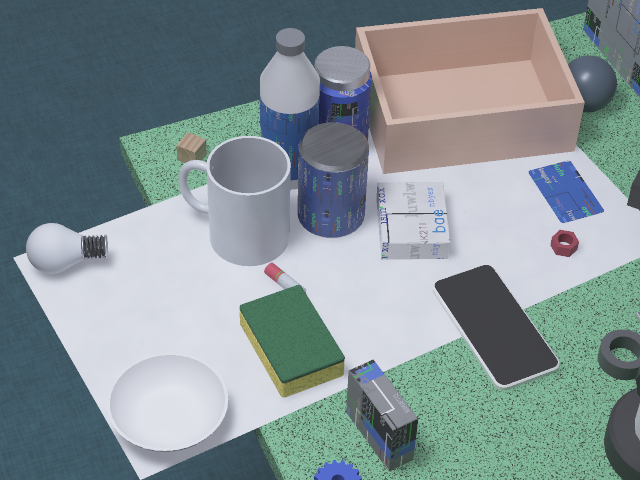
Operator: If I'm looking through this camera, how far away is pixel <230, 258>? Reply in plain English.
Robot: The distance between the lens and pixel <230, 258> is 5.3 ft.
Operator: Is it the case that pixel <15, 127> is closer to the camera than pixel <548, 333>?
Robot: no
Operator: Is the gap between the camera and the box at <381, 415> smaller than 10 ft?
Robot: yes
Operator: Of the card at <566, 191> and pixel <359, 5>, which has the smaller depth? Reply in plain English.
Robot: Weighing the card at <566, 191> against pixel <359, 5> for camera distance, the nearer is the card at <566, 191>.
